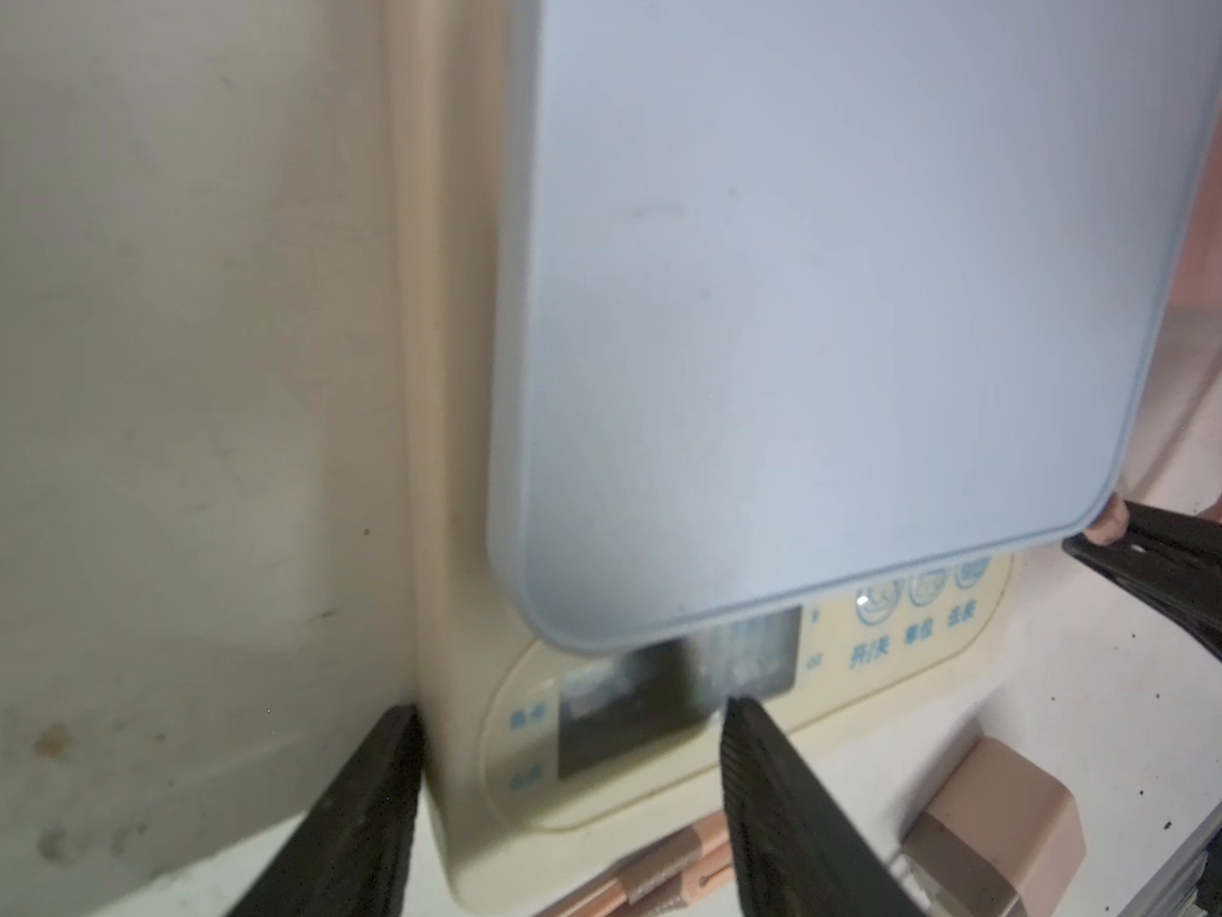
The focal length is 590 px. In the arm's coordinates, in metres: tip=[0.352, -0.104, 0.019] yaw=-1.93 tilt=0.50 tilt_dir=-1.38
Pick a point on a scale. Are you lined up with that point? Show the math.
Scale: at (573, 742)
Where the gripper would land: (578, 730)
Offset right in the image ≈ -0.003 m
Offset up in the image ≈ 0.003 m
Image right, in the arm's axes = (cos(yaw), sin(yaw)) = (cos(-1.93), sin(-1.93)) = (-0.352, -0.936)
Image up, in the arm's axes = (-sin(yaw), cos(yaw)) = (0.936, -0.352)
Move = offset right × image right + offset up × image up = -0.003 × (-0.352, -0.936) + 0.003 × (0.936, -0.352) = (0.004, 0.002) m
Goal = tip + move = (0.352, -0.104) + (0.004, 0.002) = (0.356, -0.102) m
Length of the move = √(0.004² + 0.002²) = 0.004 m
Lined up (within 0.02 m)? 0.004 < 0.02, so yes
